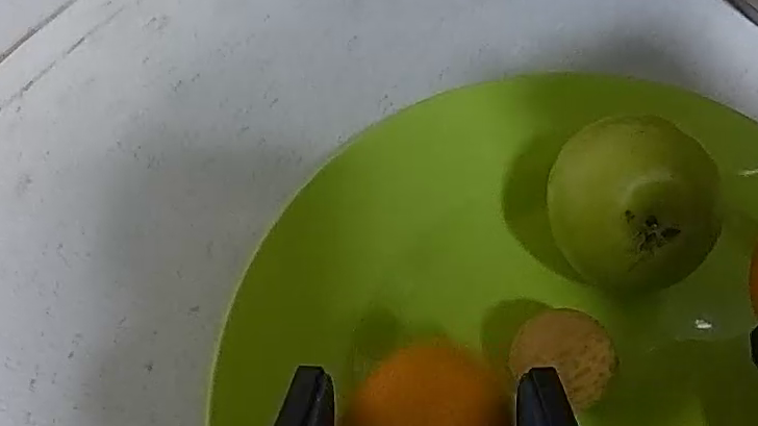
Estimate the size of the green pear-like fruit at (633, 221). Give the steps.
True size ≈ 4.7 cm
Endpoints: (628, 116), (637, 296)
Apparent size = √((637 - 628)² + (296 - 116)²) = 180 px
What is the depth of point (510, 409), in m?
0.108
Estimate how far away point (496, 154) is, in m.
0.197
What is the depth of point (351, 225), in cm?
17.8
